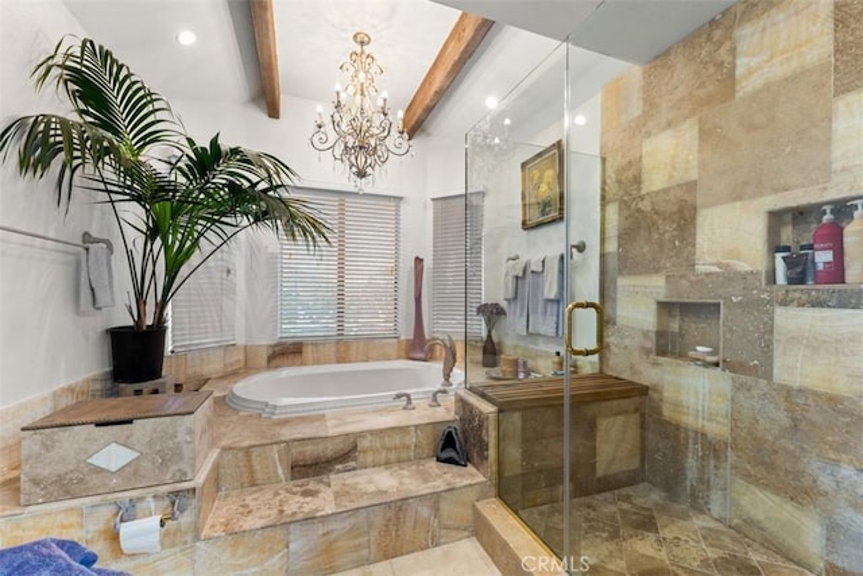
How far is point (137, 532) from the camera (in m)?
1.255
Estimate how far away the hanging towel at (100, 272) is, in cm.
181.2
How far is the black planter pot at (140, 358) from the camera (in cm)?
182.9
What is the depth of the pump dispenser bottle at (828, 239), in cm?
142.5
